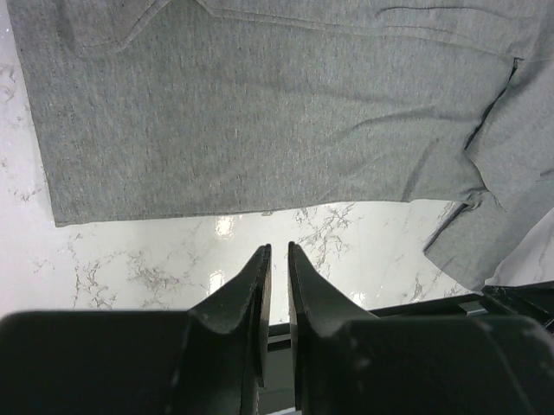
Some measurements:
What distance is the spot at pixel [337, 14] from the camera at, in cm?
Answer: Roughly 23.8 cm.
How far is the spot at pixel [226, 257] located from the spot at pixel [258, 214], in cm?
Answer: Best guess: 4.9 cm.
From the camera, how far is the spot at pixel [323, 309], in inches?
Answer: It's about 3.1 in away.
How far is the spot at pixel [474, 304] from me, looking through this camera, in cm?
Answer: It's about 53.3 cm away.
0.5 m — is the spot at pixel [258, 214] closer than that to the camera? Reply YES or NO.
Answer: YES
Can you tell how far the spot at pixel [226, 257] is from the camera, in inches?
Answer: The depth is 12.0 in.
